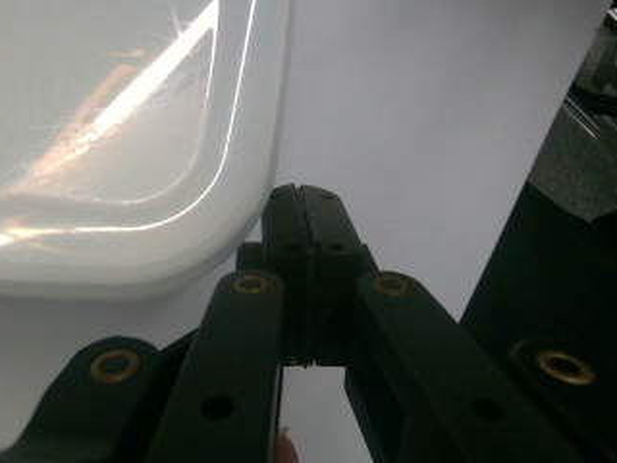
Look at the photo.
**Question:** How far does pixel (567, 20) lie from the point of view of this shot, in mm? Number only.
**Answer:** 236

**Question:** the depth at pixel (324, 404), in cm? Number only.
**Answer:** 14.5

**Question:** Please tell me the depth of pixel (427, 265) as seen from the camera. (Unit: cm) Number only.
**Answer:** 17.3

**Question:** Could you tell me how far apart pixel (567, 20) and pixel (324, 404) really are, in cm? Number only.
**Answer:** 23.5

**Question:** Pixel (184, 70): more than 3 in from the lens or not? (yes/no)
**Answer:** yes

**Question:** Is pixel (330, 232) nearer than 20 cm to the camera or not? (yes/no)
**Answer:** yes

